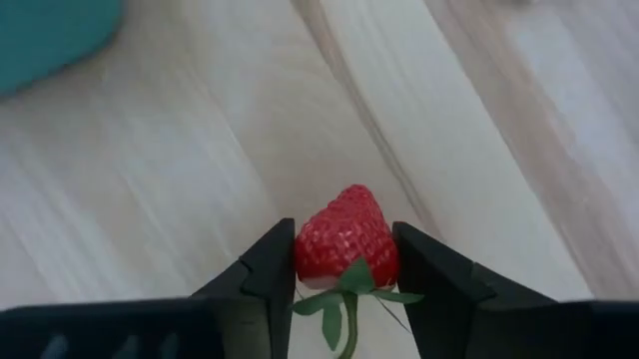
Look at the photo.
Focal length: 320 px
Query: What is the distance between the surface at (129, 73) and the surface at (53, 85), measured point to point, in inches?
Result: approx 1.2 inches
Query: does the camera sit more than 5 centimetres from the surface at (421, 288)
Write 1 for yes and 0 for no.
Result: 1
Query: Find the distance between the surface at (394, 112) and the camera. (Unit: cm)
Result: It's roughly 13.0 centimetres from the lens.
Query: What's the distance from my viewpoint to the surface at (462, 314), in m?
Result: That's 0.063 metres.
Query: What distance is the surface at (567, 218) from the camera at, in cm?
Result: Estimated at 13.2 centimetres.
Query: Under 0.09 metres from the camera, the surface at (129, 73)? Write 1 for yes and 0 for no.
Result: 0
